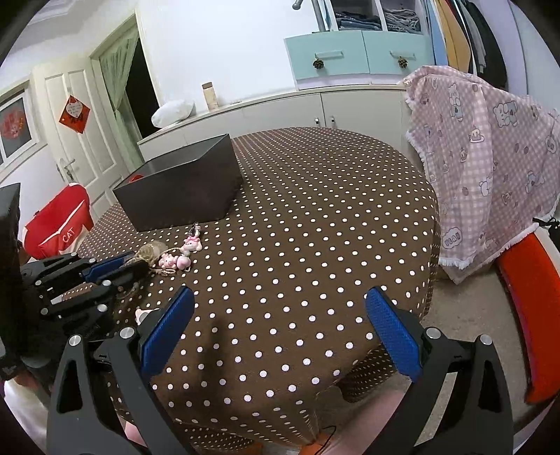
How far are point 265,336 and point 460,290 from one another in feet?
3.366

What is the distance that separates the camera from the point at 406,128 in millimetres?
798

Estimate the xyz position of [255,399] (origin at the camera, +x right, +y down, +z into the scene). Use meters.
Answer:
(-0.012, 0.085, 0.082)

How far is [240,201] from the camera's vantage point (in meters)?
0.236

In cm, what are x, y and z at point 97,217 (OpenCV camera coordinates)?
(-160.2, -9.5, 140.0)

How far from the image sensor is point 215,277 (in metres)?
0.155

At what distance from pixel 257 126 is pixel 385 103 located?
1.987ft

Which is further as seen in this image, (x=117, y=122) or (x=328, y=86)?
(x=117, y=122)

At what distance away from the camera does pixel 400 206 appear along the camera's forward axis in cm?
16.8

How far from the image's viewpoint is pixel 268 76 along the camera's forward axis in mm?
1141

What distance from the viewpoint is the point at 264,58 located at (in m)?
1.061

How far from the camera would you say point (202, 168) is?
0.183 m

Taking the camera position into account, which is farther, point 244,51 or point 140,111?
point 140,111

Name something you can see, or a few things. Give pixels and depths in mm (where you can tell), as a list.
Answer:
- twine charm [152,250]: 180 mm
- pink checked blanket [490,168]
- round table [315,209]: 192 mm
- pink charms [174,261]: 173 mm
- red cushion [528,308]
- red CAT bag [59,228]

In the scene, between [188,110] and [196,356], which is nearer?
[196,356]

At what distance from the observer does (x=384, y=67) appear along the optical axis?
2.332 ft

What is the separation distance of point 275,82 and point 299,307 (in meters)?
1.434

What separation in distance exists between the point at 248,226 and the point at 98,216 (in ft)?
6.528
